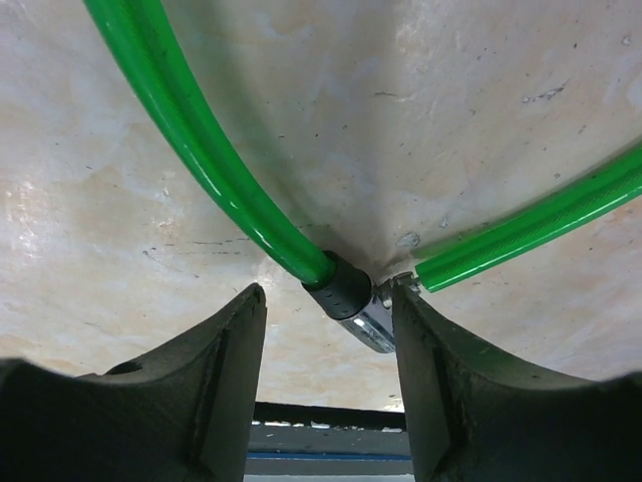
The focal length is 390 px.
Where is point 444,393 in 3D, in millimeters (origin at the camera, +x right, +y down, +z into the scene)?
(24, 31, 79)

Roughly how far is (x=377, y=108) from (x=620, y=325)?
205 mm

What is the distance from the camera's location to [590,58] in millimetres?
102

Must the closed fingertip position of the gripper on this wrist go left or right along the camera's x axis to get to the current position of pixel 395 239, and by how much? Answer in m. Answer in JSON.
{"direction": "right", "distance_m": 0.025}

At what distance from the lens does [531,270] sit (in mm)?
171

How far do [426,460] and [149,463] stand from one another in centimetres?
6.4

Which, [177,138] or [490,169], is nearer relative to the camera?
[177,138]

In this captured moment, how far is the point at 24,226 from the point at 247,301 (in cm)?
7.9

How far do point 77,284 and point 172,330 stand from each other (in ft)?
0.153

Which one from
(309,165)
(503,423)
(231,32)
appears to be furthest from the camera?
(309,165)

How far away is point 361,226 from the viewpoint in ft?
0.466

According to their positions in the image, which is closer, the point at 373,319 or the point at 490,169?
the point at 490,169

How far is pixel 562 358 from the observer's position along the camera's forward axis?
0.245 meters

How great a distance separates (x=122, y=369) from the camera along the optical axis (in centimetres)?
7.3

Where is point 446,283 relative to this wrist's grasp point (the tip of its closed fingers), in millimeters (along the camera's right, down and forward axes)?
(46, -3, 3)

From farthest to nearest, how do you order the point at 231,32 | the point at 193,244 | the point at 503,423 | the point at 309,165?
the point at 193,244
the point at 309,165
the point at 231,32
the point at 503,423

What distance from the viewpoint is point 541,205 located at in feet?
0.453

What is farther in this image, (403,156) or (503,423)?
(403,156)

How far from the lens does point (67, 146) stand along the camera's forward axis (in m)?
0.108

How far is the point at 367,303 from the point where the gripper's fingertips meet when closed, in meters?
0.016

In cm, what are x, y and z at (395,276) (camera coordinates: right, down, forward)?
(2.9, 1.4, 16.2)

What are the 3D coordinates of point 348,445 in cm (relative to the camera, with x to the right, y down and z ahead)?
(1.9, 17.5, 33.4)

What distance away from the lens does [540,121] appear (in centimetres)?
11.5

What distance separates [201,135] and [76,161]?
0.045m

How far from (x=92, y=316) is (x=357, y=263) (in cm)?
11.7

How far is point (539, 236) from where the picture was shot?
0.139 m

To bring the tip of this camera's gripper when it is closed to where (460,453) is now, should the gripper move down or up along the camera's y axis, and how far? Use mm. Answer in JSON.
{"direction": "down", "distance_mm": 20}
